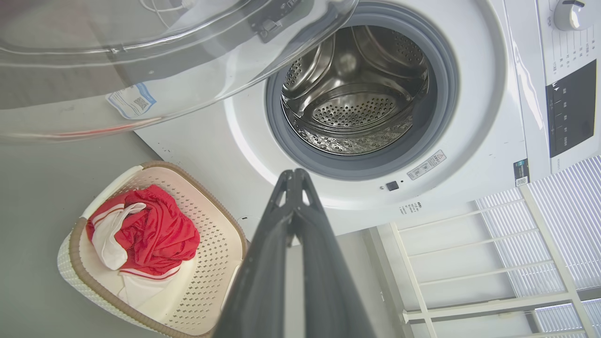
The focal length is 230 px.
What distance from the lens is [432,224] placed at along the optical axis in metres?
1.622

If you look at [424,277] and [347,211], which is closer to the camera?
[347,211]

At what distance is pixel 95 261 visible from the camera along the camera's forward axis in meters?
0.397

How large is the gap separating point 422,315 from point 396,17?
1846 mm

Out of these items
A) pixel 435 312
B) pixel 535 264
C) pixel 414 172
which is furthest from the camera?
pixel 435 312

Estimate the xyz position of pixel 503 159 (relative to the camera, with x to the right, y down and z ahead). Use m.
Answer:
(0.394, -0.008, 0.430)

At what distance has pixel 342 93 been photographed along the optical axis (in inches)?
31.65

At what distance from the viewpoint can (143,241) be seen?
410 mm

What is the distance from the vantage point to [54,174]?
41.1cm

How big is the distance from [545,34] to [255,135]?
517 millimetres

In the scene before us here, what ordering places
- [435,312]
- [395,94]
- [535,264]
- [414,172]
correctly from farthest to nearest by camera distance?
[435,312]
[535,264]
[395,94]
[414,172]

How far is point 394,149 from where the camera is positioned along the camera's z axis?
0.502 m

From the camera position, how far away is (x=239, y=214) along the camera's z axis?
25.53 inches

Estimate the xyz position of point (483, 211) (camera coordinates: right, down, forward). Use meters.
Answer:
(1.195, 0.313, 1.455)

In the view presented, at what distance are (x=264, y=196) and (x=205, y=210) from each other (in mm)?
140

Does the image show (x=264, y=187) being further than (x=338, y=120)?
No

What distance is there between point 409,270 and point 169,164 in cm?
176.5

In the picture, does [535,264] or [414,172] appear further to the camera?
[535,264]

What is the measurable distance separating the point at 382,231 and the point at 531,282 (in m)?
0.905

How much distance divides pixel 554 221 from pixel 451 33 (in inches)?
64.26

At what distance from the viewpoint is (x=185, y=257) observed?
498 mm

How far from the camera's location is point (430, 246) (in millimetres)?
1610

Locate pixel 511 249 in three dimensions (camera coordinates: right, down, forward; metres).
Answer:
(1.291, 0.522, 1.338)
